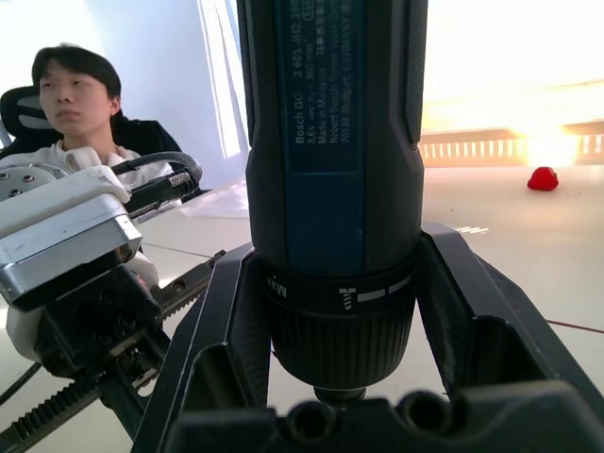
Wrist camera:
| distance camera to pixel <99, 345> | 12.7 centimeters |
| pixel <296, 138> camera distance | 6.6 centimeters |
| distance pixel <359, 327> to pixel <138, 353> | 10.0 centimeters |
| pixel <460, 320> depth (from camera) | 6.2 centimeters |
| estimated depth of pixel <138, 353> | 13.9 centimeters |
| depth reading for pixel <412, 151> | 6.8 centimeters |
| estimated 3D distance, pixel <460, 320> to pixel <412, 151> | 3.1 centimeters |
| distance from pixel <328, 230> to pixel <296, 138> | 1.8 centimeters |
